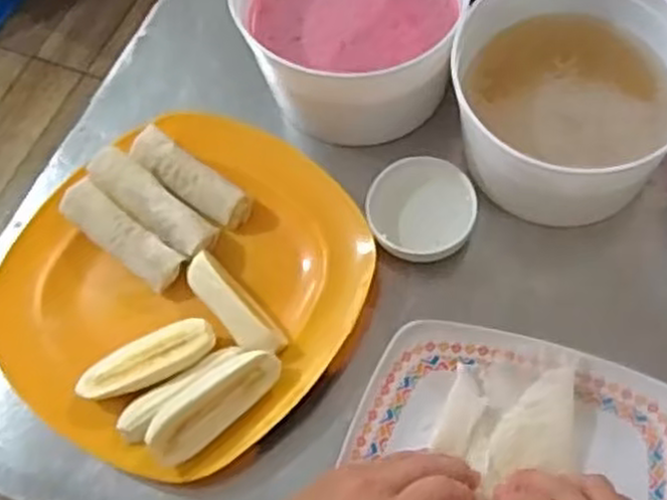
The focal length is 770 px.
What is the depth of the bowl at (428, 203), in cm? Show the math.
Opposite edges: (364, 208), (478, 208)
Physical span ≈ 8.3 cm
Apparent span = 478 - 364 = 114 px
Distance = focal length * physical span / apparent span = 770 * 8.3 / 114 = 56.1 cm
